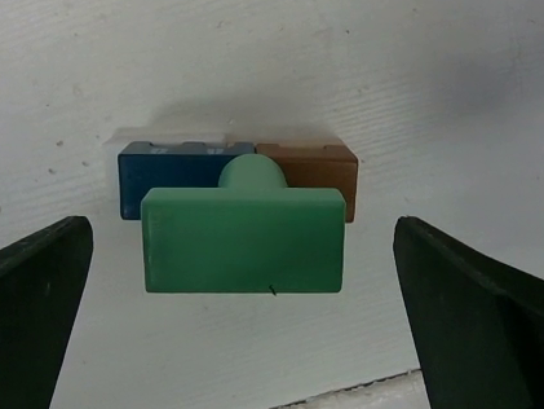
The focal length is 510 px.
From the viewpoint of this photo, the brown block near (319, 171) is 8.8 in away.
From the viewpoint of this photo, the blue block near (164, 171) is 8.7 in away.
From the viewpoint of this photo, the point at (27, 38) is 9.4 in away.
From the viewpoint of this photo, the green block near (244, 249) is 6.3 in away.
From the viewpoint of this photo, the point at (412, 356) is 12.4 in away.
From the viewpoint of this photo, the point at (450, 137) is 10.7 in away.
